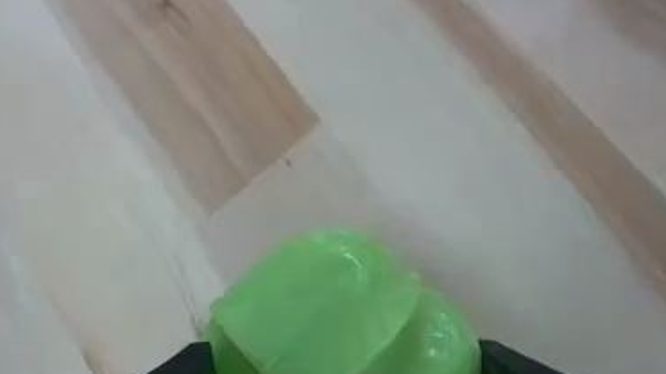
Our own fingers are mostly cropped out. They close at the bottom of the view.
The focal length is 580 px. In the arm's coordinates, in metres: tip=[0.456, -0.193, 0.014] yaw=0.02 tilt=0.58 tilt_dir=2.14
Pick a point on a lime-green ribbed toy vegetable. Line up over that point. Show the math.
Lime-green ribbed toy vegetable: pixel (346, 351)
Where the gripper would land: (340, 370)
Offset right in the picture ~ 0.002 m
Offset up in the picture ~ 0.003 m
Picture right, in the arm's axes = (cos(yaw), sin(yaw)) = (cos(0.02), sin(0.02)) = (1.000, 0.020)
Picture up, in the arm's axes = (-sin(yaw), cos(yaw)) = (-0.020, 1.000)
Move = offset right * picture right + offset up * picture up = 0.002 * (1.000, 0.020) + 0.003 * (-0.020, 1.000) = (0.002, 0.003) m
Target = tip + move = (0.456, -0.193) + (0.002, 0.003) = (0.458, -0.190) m
Length of the move = sqrt(0.002**2 + 0.003**2) = 0.004 m
Lined up already (within 0.02 m)? 0.004 < 0.02, so yes
